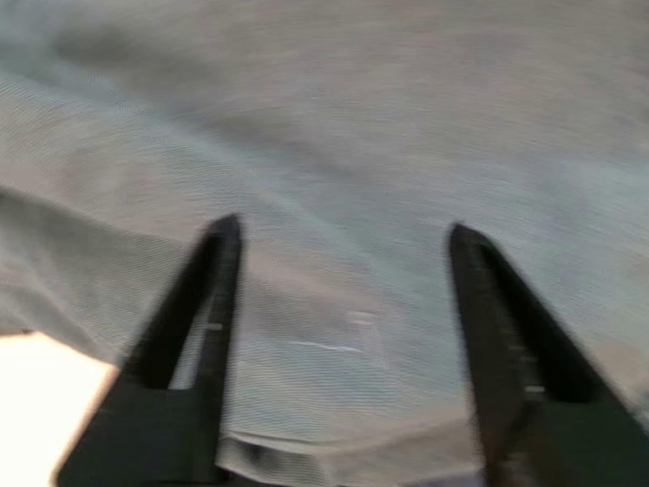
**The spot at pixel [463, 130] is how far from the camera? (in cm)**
21.9 cm

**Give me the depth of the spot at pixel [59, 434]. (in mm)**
1128 mm

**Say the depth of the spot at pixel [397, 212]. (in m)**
0.188 m

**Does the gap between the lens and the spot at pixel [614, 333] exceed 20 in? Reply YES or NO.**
NO

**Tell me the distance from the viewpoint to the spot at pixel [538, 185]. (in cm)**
21.7 cm

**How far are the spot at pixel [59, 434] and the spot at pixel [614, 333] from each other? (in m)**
1.219 m

